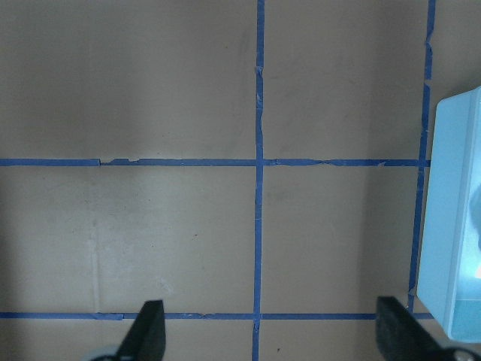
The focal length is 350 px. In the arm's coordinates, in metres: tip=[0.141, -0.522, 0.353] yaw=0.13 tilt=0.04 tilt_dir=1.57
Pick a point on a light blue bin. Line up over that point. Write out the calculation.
Light blue bin: pixel (449, 270)
Where the gripper would land: (249, 202)
Gap right in the picture ≈ 0.249 m
Gap up in the picture ≈ -0.083 m
Picture right, in the arm's axes = (cos(yaw), sin(yaw)) = (cos(0.13), sin(0.13)) = (0.992, 0.130)
Picture up, in the arm's axes = (-sin(yaw), cos(yaw)) = (-0.130, 0.992)
Move = gap right · picture right + gap up · picture up = 0.249 · (0.992, 0.130) + (-0.083) · (-0.130, 0.992) = (0.258, -0.050) m
New position = tip + move = (0.141, -0.522) + (0.258, -0.050) = (0.399, -0.572) m
Distance to move = √(0.258² + (-0.050)²) = 0.263 m
Lined up before moving (within 0.02 m)? 0.263 ≥ 0.02, so no
